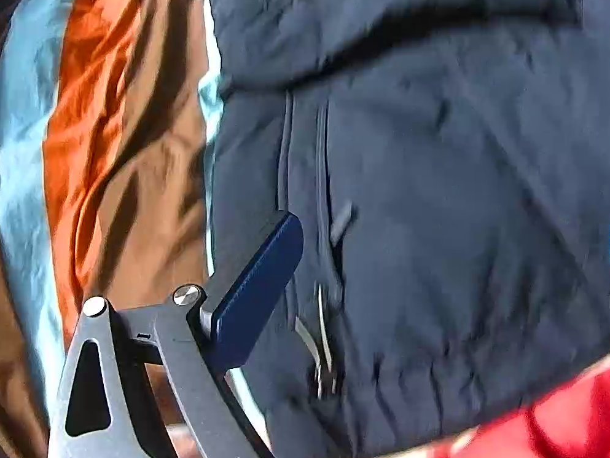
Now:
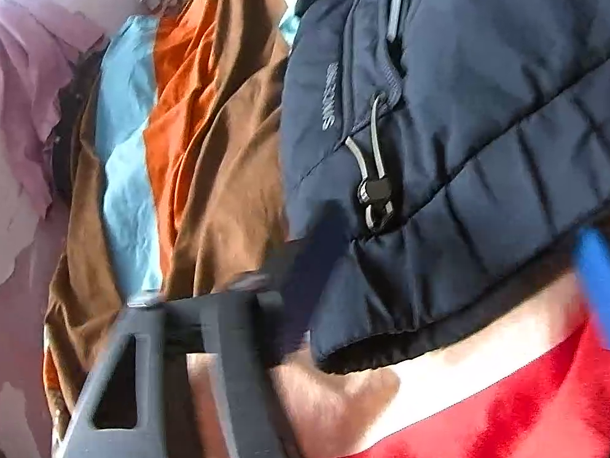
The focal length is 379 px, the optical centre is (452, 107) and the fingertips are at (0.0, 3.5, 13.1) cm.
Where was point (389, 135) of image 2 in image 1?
[332, 330]
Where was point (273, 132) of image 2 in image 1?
[195, 241]
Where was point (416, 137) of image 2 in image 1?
[352, 339]
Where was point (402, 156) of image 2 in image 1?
[343, 350]
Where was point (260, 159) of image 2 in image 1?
[182, 266]
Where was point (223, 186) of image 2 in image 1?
[143, 277]
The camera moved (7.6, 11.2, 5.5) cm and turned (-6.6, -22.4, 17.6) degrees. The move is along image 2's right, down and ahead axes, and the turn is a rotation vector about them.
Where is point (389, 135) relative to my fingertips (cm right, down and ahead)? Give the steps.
Same point in image 1: (332, 330)
Lens distortion: large, but it mostly cancels out here
With the camera's turn undone = (332, 330) rotated by (6.6, 22.4, -17.6) degrees = (545, 275)
Shift in x = 545 − 389 = 156 px
Pixels from centre = 545 − 452 = 93 px
Depth = (focal length × move right − pixels from centre × move ahead) / shift = (379 × 7.6 − 93 × 5.5) / 156 = (2880.4 − 511.5) / 156 = 2368.9 / 156 = 15.2 cm
Right of the camera = (x − centre x) × depth / focal length = (389 − 452) × 15.2 / 379 = -2.5 cm
Down from the camera = (y − centre y) × depth / focal length = (135 − 107) × 15.2 / 379 = 1.1 cm
Offset = (right, down, depth) − fingertips = (-2.5, 1.1, 15.2) − (0.0, 3.5, 13.1) = (-2.5, -2.4, 2.1) cm
Would closing now pinch that exact spot? no
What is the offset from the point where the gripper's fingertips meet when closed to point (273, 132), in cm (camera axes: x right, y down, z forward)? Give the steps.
Same point in image 1: (195, 241)
Lens distortion: too large to triangulate
Depth ≈ 28.1 cm
Right of the camera ≈ -14.4 cm
Down from the camera ≈ 2.0 cm
Offset = (right, down, depth) − fingertips = (-14.4, 2.0, 28.1) − (0.0, 3.5, 13.1) = (-14.4, -1.5, 15.0) cm
Would closing now pinch that exact spot? no
